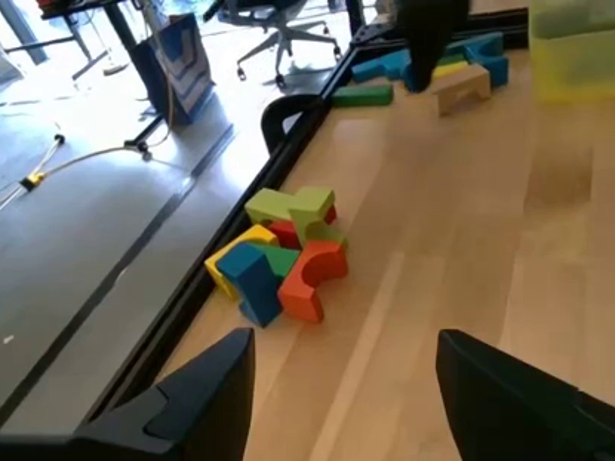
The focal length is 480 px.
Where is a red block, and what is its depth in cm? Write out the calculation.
Location: (320, 266)
Edges: (294, 315), (332, 243)
Span in the image = sqrt((332 - 294)**2 + (315 - 243)**2) = 81 px
Physical span ~ 6.6 cm
Distance = focal length * physical span / span in the image = 480 * 6.6 / 81 = 39.1 cm
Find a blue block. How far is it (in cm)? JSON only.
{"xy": [245, 267], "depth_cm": 35.3}
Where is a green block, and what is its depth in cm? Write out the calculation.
Location: (360, 95)
Edges: (332, 97), (391, 95)
Span in the image = sqrt((391 - 332)**2 + (97 - 95)**2) = 59 px
Physical span ~ 7.6 cm
Distance = focal length * physical span / span in the image = 480 * 7.6 / 59 = 61.8 cm
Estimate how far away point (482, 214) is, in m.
0.404
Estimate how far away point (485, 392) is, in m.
0.083
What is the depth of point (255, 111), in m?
2.756
